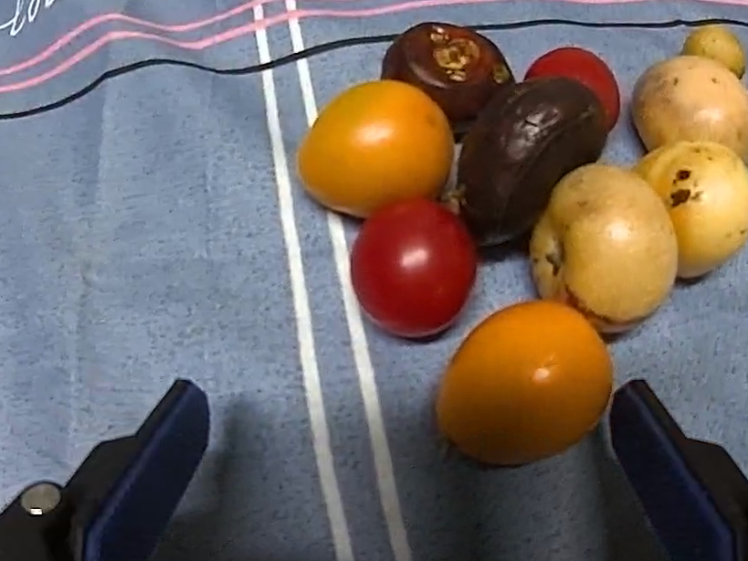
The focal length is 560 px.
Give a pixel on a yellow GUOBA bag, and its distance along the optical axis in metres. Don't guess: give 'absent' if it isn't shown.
absent

